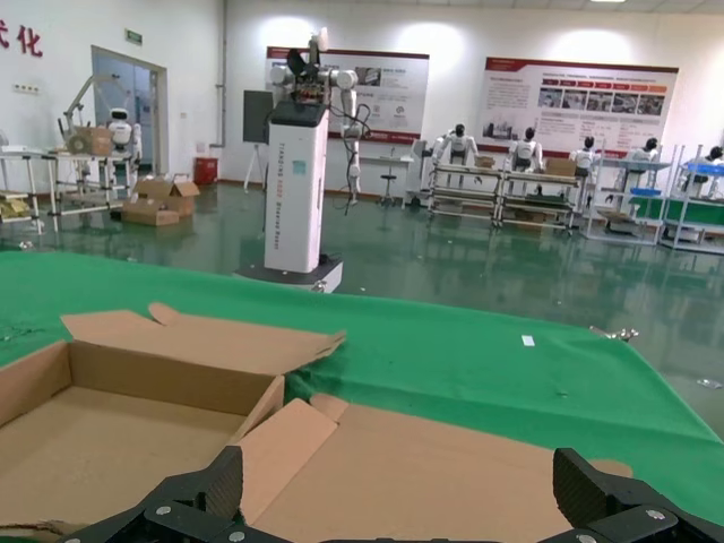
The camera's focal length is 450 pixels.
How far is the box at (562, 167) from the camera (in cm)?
559.3
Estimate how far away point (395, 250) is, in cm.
439.7
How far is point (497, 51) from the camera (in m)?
6.04
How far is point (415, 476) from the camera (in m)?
0.39
